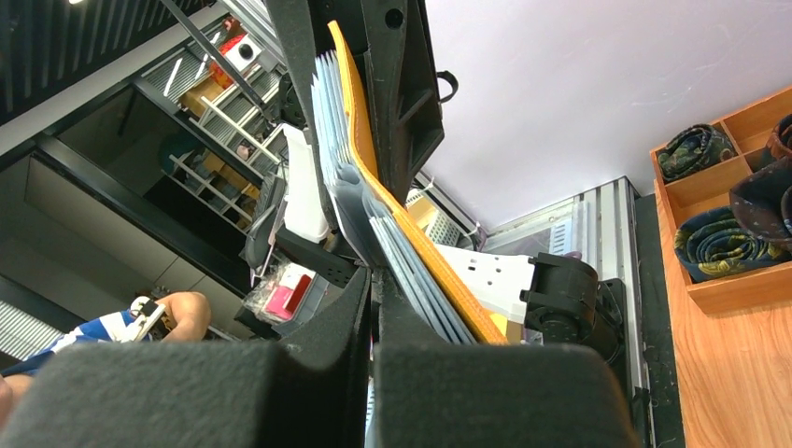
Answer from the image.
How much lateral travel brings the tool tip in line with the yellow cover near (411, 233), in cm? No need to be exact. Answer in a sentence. For the fingers to line up with the yellow cover near (411, 233), the hand should shift 1 centimeter to the right.
